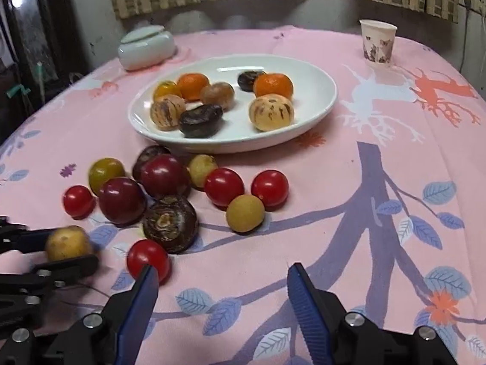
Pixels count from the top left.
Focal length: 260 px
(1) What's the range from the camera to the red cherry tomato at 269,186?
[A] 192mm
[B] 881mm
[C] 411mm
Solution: [A] 192mm
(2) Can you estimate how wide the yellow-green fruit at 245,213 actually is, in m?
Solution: 0.029m
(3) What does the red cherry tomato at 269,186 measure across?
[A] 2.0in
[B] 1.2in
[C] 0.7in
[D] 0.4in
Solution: [B] 1.2in
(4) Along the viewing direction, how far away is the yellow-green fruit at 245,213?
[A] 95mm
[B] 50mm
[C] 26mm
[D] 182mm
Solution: [D] 182mm
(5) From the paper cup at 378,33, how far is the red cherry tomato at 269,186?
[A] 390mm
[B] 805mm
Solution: [A] 390mm
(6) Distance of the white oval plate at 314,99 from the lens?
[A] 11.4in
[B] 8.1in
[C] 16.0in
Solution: [A] 11.4in
